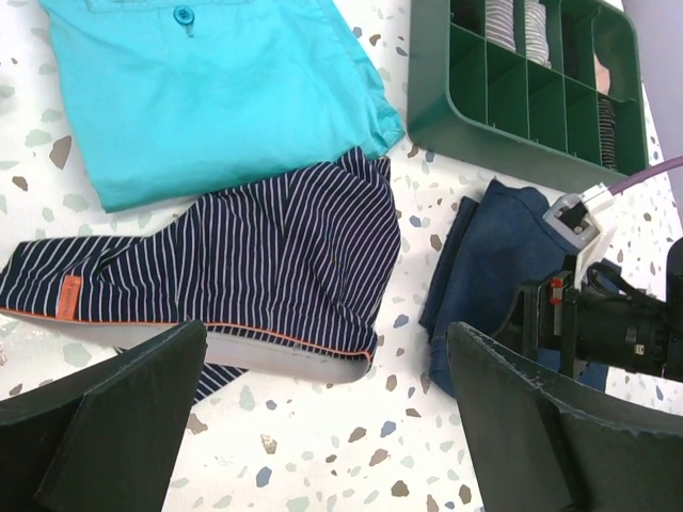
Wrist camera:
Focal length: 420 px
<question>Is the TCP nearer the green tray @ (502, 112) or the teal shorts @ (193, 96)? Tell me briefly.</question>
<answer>Looks like the teal shorts.</answer>
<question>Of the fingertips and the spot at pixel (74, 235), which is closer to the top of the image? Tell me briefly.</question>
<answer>The spot at pixel (74, 235) is nearer the top of the image than the fingertips.</answer>
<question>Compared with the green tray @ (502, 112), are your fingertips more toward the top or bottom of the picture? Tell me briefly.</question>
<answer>The fingertips are nearer the bottom of the picture than the green tray @ (502, 112).</answer>
